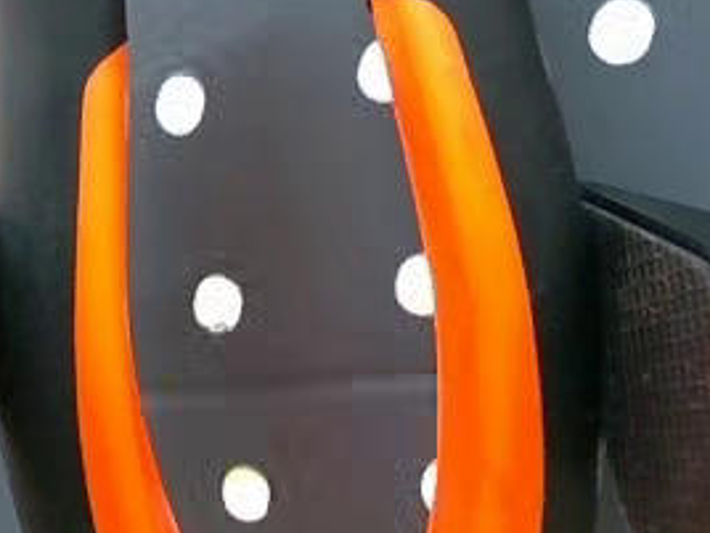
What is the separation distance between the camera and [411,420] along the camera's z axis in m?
0.130

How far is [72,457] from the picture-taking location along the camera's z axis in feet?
0.266

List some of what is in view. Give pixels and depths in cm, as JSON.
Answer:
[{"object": "pliers", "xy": [51, 282], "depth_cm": 8.1}]

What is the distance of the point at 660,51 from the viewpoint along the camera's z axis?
120mm

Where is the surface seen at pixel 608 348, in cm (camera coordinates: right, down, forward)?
(2.0, 0.6, 9.2)

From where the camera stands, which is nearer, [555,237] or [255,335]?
[555,237]

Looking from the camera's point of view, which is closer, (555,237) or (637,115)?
(555,237)

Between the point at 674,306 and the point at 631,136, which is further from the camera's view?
the point at 631,136

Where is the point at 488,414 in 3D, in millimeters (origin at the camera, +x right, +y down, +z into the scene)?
(10, 11, 84)

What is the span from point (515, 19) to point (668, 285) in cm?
2.4

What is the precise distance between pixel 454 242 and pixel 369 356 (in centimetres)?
4.8

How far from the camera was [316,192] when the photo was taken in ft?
0.423

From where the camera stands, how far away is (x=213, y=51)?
5.05 inches

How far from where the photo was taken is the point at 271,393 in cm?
13.3

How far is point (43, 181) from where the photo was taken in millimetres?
81

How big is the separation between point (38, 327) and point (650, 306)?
0.154 ft

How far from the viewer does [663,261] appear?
0.083m
